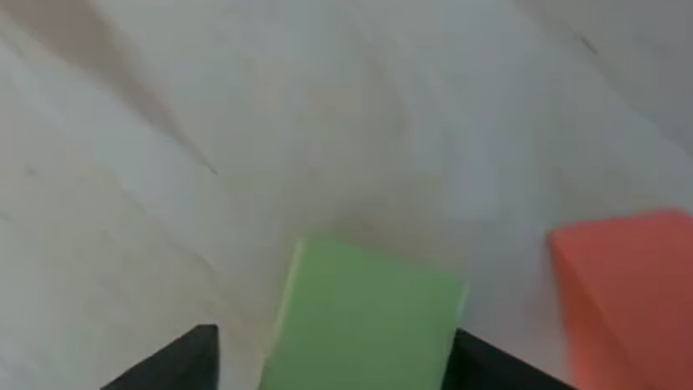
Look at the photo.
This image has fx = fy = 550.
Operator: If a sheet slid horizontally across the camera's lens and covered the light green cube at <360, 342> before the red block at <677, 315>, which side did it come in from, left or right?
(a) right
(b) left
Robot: b
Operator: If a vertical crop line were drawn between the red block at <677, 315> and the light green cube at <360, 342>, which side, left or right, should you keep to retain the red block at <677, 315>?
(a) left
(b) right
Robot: b
